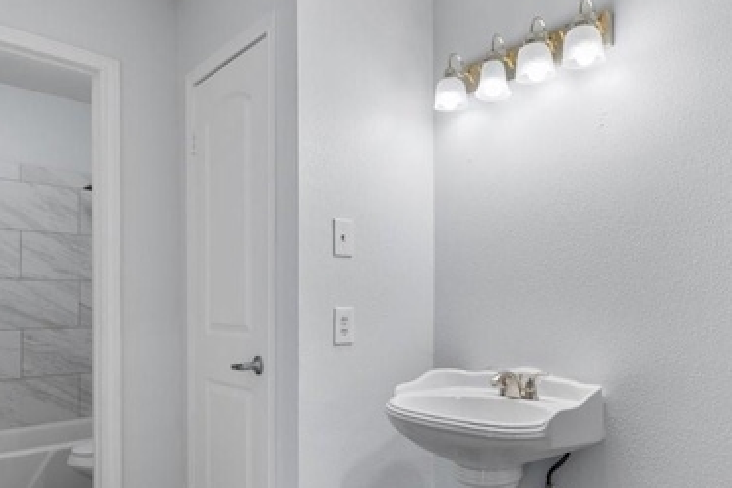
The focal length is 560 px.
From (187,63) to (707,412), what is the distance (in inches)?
88.6

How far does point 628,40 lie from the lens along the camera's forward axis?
154 cm

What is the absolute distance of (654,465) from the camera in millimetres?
1383

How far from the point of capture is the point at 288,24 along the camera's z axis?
1.86 metres

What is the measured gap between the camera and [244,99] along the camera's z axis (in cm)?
209

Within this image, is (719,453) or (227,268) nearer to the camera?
(719,453)

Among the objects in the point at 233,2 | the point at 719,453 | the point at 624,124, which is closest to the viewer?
the point at 719,453

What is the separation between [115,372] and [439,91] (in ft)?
5.18

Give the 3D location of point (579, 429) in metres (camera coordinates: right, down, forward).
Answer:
(0.56, 0.49, 1.38)

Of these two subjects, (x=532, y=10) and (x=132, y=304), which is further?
(x=132, y=304)

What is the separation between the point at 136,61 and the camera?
2430 millimetres

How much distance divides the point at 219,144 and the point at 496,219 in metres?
1.07

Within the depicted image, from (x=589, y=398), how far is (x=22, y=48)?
7.23 feet

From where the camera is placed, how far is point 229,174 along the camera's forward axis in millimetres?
2157

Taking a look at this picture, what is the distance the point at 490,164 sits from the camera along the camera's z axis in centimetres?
190

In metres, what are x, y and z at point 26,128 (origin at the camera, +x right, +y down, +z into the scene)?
(-1.79, -0.60, 3.43)

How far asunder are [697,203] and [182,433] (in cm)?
209

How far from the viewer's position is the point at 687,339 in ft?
4.41

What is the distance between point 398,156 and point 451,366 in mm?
780

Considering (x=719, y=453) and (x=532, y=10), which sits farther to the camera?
(x=532, y=10)

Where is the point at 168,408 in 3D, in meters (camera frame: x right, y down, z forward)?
(-0.77, 0.67, 2.36)

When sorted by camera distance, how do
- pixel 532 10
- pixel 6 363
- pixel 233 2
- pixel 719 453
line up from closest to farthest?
1. pixel 719 453
2. pixel 532 10
3. pixel 233 2
4. pixel 6 363

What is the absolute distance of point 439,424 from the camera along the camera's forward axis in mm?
1399
